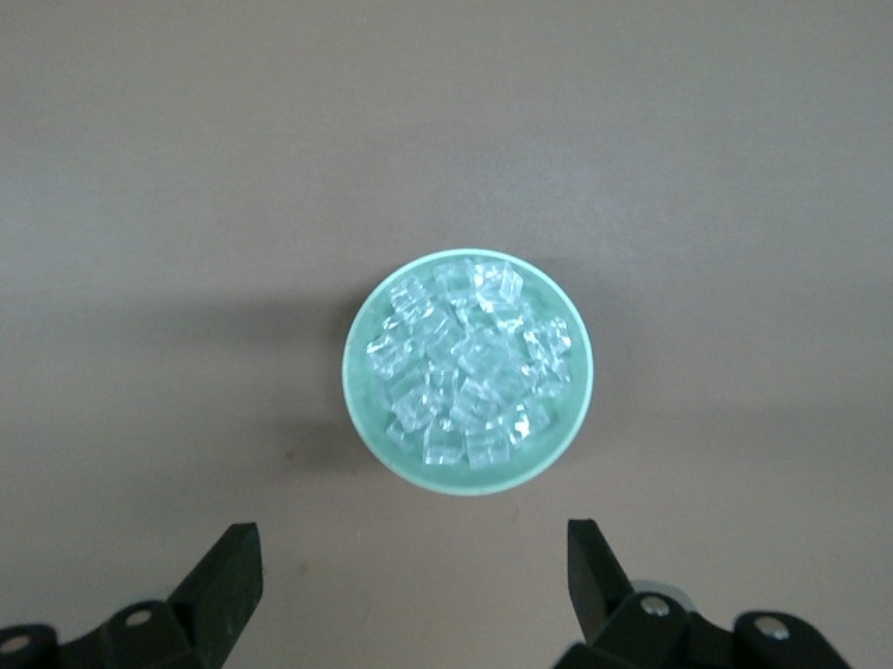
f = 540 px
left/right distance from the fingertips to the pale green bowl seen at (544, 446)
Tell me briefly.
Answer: 6.5 centimeters right, more or less.
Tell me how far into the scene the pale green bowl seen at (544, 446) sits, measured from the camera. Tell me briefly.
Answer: 29.8 centimeters.
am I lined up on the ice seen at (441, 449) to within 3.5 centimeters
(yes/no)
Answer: Yes.
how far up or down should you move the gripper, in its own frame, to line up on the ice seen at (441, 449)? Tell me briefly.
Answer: Move 2.1 centimeters down.
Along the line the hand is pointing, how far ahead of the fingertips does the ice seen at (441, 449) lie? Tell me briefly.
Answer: Still 14.1 centimeters.
